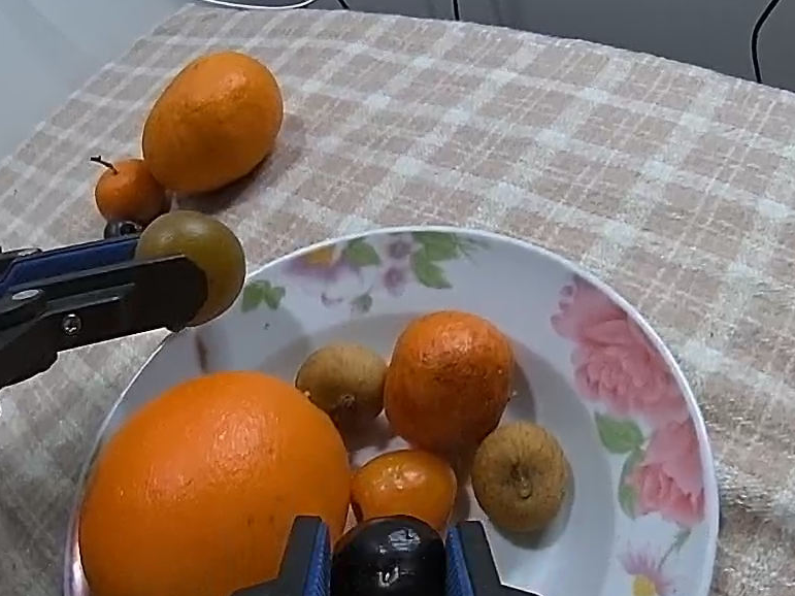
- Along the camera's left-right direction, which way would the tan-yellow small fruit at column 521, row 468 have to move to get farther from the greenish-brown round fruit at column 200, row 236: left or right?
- right
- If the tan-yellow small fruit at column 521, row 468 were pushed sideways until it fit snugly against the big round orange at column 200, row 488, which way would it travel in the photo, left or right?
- left
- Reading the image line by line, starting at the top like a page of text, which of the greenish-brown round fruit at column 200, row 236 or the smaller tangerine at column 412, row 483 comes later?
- the smaller tangerine
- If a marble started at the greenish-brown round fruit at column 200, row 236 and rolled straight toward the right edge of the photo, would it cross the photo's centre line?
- yes
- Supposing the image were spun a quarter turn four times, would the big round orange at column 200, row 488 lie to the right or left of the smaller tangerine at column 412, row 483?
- left
